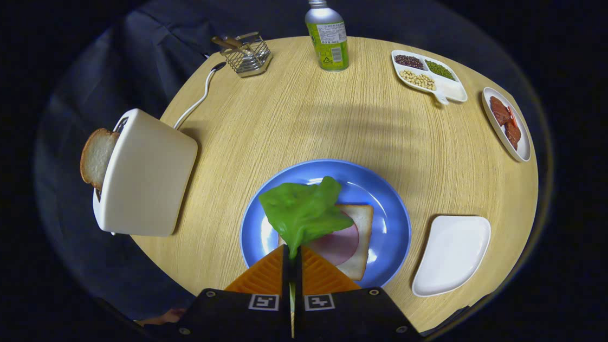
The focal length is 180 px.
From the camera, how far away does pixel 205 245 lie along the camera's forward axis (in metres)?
0.245

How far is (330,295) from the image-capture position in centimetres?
6.4

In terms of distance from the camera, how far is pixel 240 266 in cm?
22.2

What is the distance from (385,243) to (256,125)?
0.291 m

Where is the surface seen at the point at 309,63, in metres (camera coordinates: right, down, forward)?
(0.017, -0.276, 0.329)

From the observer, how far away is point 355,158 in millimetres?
242

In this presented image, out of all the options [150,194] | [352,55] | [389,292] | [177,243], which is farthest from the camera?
[352,55]

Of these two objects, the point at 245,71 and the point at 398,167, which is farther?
the point at 245,71

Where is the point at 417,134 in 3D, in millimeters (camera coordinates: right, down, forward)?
(176, -65, 230)

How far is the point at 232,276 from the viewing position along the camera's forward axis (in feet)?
0.717

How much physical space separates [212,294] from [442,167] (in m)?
0.301

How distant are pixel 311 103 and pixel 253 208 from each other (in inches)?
8.54

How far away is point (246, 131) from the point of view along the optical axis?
0.301m

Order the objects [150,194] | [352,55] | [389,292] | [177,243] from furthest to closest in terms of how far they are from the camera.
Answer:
[352,55] → [177,243] → [150,194] → [389,292]

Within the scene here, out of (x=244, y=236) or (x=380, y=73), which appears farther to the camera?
(x=380, y=73)

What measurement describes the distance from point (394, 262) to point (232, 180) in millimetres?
271

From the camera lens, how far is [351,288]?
0.245ft

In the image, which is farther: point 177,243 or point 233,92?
point 233,92

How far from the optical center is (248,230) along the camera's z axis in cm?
20.8

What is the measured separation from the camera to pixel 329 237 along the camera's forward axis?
188 millimetres

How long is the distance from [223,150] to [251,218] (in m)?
0.162

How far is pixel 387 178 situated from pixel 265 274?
0.200 m

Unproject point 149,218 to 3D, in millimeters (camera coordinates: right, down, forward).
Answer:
(-249, 86, 196)
